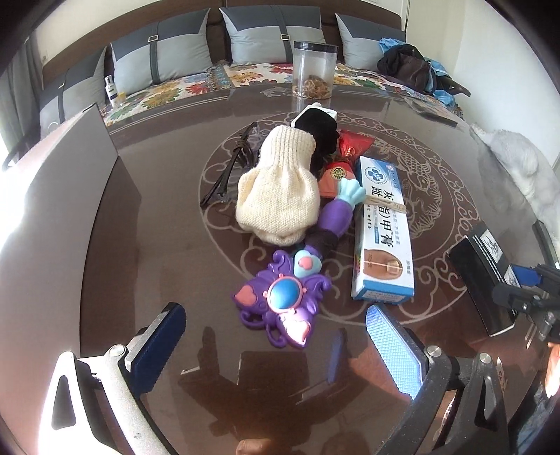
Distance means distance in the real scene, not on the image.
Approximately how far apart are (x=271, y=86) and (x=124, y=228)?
42.2 centimetres

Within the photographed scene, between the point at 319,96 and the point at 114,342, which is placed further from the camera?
the point at 319,96

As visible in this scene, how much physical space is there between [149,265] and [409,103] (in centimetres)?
64.4

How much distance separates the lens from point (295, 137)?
0.529 feet

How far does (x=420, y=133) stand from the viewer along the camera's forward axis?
0.30 meters

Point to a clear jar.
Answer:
[314,70]

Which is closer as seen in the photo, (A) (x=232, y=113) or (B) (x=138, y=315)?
(B) (x=138, y=315)

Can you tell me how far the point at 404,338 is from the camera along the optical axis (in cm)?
7.2

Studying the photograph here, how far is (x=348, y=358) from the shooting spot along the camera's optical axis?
12.0 centimetres

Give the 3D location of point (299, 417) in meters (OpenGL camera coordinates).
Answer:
(0.015, -0.107, -0.100)

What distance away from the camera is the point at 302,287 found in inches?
4.93

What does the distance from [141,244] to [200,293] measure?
0.256 ft

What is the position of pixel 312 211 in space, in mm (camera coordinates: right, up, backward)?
(24, 20, -135)

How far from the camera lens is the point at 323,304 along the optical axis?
0.14 m

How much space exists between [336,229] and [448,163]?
30.0 cm

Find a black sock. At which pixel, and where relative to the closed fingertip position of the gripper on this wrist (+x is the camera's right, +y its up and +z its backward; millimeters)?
[320, 126], offset (48, 157, -70)

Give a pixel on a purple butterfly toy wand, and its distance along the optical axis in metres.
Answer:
(280, 301), 0.121 metres

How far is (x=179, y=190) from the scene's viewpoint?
0.658ft

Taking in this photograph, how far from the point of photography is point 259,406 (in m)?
0.10

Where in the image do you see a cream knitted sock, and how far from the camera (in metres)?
(280, 189), 0.139 metres

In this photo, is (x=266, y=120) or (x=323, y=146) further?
(x=266, y=120)
